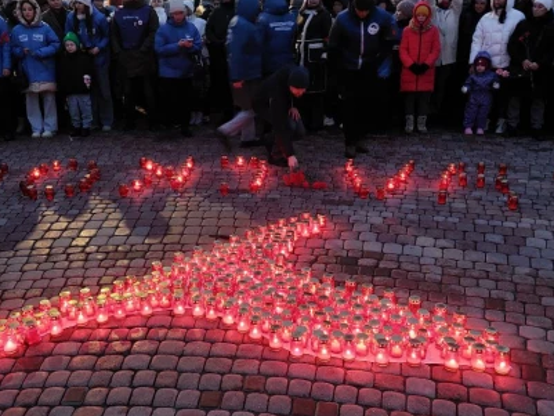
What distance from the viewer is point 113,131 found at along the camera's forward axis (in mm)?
10535

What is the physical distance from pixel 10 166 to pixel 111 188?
192 centimetres

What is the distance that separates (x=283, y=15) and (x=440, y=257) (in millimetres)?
4572

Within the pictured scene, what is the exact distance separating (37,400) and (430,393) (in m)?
2.43

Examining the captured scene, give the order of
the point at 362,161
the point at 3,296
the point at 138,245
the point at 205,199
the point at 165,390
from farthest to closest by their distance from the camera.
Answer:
the point at 362,161, the point at 205,199, the point at 138,245, the point at 3,296, the point at 165,390

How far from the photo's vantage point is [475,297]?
17.2 ft

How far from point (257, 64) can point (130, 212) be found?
10.1ft

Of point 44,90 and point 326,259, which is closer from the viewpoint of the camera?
point 326,259

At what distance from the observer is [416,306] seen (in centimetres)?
494

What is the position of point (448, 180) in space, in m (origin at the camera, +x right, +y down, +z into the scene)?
(2.07, -0.34, 7.97)

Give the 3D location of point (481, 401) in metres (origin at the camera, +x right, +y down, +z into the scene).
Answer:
(1.23, 1.16, 3.99)

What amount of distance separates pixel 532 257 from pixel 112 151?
5.99 metres

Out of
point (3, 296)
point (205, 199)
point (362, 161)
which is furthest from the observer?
point (362, 161)

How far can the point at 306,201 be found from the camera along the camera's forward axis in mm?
7297

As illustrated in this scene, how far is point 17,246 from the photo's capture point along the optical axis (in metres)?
6.15

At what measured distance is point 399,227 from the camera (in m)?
6.59

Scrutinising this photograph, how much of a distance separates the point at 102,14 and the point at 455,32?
18.3 feet

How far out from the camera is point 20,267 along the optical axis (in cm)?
572

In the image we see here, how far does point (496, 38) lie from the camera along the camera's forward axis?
9.62 metres

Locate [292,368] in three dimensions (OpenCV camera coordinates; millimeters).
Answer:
(96, 1051, 4257)

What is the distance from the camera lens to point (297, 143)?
9.74 metres

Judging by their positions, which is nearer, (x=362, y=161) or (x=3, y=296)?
(x=3, y=296)

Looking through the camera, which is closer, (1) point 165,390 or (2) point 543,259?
(1) point 165,390
